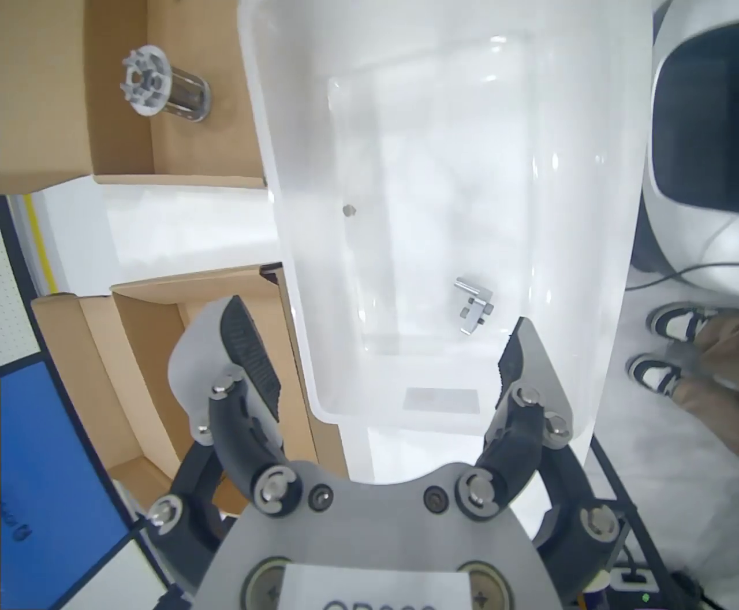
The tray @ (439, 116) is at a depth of 220 millimeters.
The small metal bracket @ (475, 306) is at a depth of 246 millimeters.
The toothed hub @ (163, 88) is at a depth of 215 millimeters.
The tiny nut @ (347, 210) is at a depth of 263 millimeters.
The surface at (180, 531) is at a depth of 61 millimeters.
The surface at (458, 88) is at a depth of 210 millimeters.
